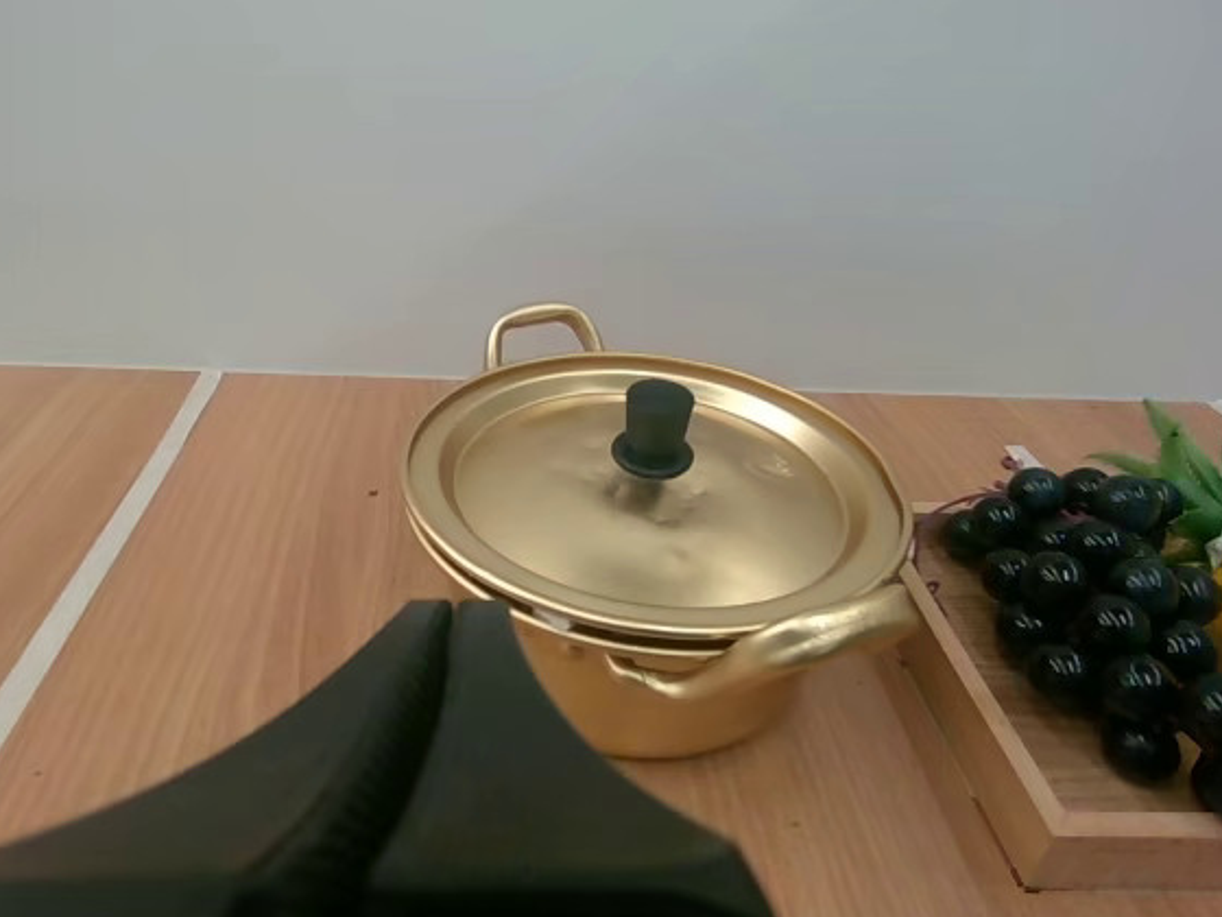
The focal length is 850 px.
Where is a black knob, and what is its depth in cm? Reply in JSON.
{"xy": [651, 450], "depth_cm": 28.1}
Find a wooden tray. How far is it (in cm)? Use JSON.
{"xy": [1072, 826], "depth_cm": 23.6}
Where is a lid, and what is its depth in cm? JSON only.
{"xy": [651, 494], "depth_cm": 27.5}
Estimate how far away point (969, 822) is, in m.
0.263
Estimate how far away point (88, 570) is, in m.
0.338
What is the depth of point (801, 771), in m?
0.276
